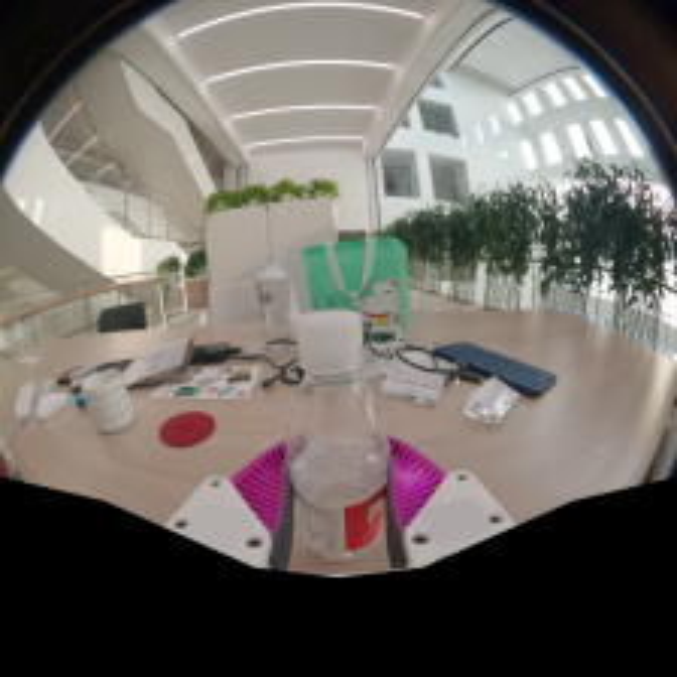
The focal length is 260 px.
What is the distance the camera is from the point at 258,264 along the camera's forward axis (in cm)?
278.6

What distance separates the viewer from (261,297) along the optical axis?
0.625 metres

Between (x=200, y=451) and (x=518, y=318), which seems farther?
(x=518, y=318)

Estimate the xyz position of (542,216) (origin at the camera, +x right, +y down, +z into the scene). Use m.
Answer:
(2.053, -1.227, 1.836)

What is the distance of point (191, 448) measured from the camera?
0.873 ft

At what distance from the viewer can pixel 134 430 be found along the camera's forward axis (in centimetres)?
28.0

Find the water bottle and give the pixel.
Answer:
(340, 485)

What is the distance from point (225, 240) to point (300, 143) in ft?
19.446

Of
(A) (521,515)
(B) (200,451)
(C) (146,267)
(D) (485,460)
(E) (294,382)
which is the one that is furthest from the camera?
(C) (146,267)

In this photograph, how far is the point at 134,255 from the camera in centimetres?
357.1

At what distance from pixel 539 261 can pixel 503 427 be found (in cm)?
273.9

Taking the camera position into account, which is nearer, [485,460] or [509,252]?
[485,460]

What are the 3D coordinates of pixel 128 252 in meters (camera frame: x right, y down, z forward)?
(-3.819, -1.527, 3.380)

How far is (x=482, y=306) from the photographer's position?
322.9cm

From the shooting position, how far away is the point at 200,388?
43.3 cm

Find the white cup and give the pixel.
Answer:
[110, 403]

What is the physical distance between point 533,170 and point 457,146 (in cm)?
302.9

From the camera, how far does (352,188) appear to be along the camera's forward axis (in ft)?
22.388

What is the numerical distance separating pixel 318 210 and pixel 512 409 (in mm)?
2903

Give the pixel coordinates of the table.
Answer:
[575,409]
